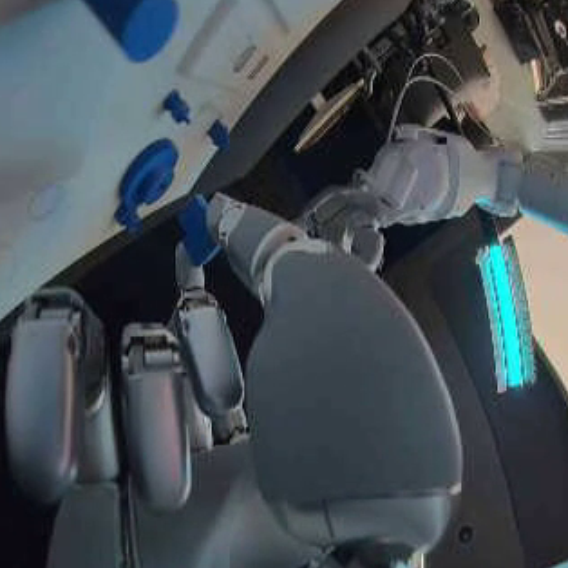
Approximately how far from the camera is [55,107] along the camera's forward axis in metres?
0.07

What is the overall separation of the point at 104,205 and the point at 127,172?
0.03 meters

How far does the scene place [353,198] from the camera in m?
0.28

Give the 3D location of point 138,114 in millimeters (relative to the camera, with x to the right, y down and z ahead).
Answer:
(-94, -93, 130)

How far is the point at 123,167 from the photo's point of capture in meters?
0.16

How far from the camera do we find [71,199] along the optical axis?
0.12m

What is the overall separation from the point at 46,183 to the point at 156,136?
0.10 m

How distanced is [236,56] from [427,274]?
251.1 cm

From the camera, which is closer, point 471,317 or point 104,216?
point 104,216

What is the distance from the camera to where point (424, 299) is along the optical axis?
2.13 meters

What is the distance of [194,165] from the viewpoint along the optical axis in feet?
0.99

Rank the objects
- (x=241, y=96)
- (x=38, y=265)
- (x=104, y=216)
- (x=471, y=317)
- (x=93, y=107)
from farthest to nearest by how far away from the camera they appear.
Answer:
(x=471, y=317), (x=241, y=96), (x=104, y=216), (x=38, y=265), (x=93, y=107)

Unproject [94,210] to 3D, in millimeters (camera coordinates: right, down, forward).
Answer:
(-157, -52, 162)

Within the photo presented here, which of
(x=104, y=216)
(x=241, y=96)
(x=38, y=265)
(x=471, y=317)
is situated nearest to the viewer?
(x=38, y=265)

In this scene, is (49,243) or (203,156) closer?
(49,243)

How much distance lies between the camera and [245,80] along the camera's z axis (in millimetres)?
205

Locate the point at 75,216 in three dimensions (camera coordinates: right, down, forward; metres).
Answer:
(-0.157, -0.045, 0.140)

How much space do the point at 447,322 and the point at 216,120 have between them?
6.907 ft

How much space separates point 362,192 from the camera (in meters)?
0.28

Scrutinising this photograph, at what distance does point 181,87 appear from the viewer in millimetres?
149

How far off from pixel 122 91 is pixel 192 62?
51 millimetres

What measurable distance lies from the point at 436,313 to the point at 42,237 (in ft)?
7.77

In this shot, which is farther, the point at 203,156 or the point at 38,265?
the point at 203,156
